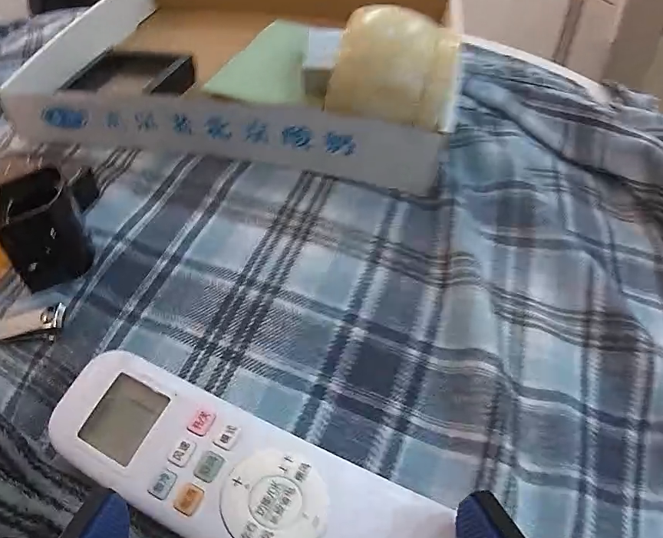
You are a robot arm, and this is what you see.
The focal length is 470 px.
1. Compute the depth of point x=291, y=77 in camera coordinates. Use centimeters. Answer in a sentence.
Point x=291, y=77 sits about 26.2 cm away.
2. i need the depth for point x=148, y=526
Use centimeters. Tell me briefly.
Depth: 10.6 cm.
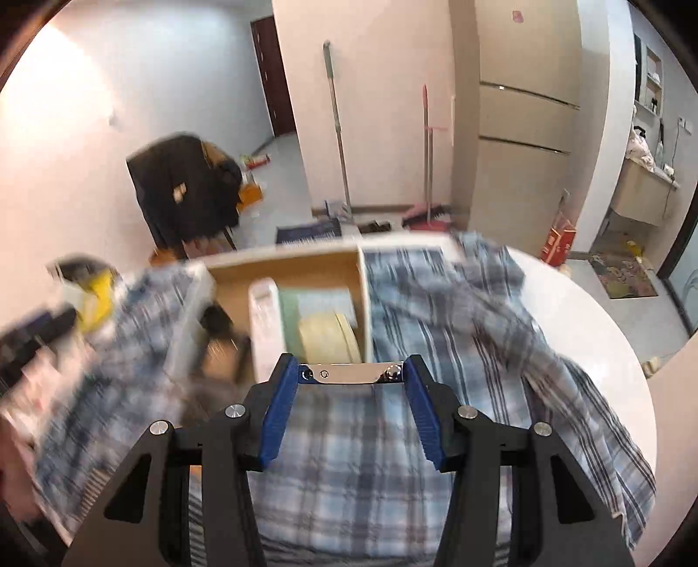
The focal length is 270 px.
3. Compute the depth of point x=449, y=165 in camera coordinates. Use centimeters. Answer in a sentence.
Point x=449, y=165 sits about 142.6 cm away.
4. i need the depth for point x=498, y=151
Use centimeters. Tell me briefly.
Depth: 91.4 cm.
